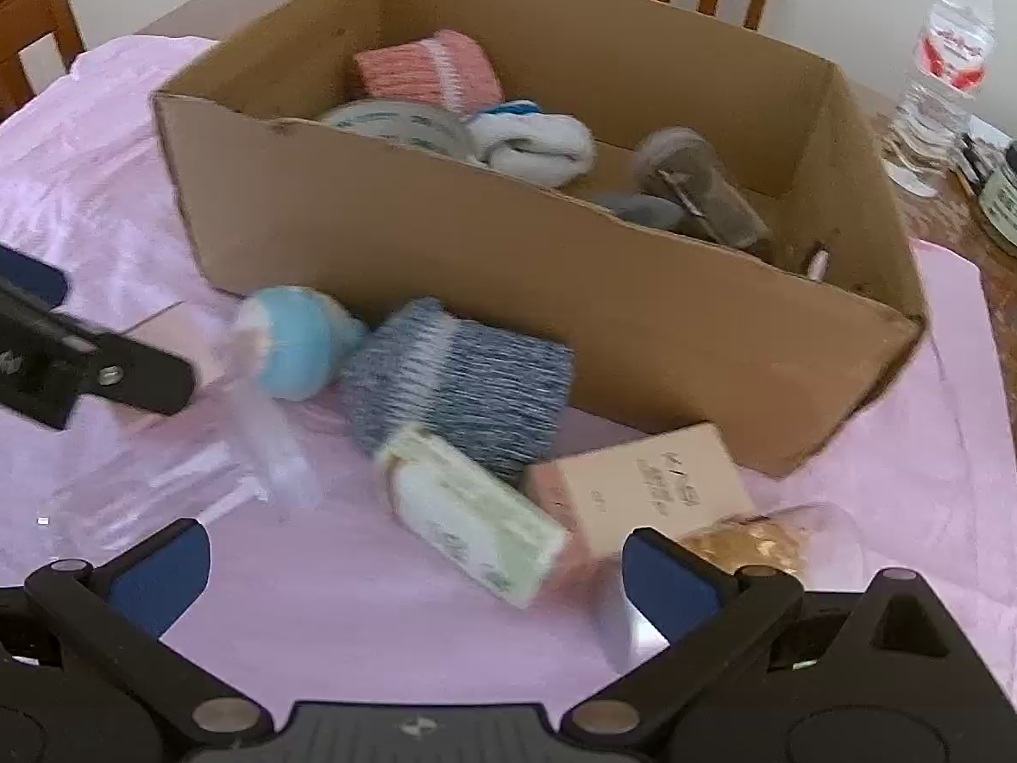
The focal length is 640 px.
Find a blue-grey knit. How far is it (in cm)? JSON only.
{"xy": [465, 383], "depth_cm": 21.9}
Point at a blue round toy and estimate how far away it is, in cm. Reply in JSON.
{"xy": [302, 341], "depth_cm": 23.8}
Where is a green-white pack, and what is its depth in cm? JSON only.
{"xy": [474, 523], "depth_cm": 18.8}
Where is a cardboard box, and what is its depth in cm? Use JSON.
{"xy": [612, 305], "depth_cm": 20.5}
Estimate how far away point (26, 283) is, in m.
0.223
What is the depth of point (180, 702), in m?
0.057
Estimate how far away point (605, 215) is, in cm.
17.8
